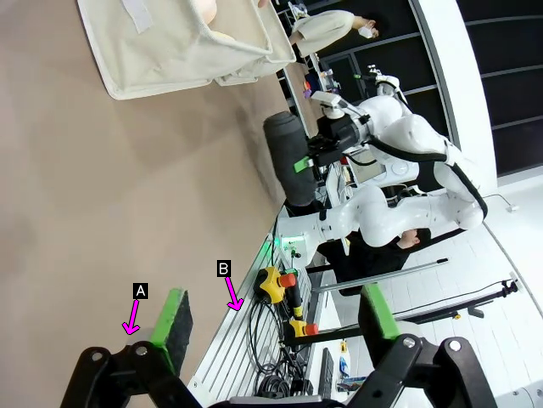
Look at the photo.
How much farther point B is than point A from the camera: 46.2 centimetres.
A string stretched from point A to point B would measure 48.1 centimetres.
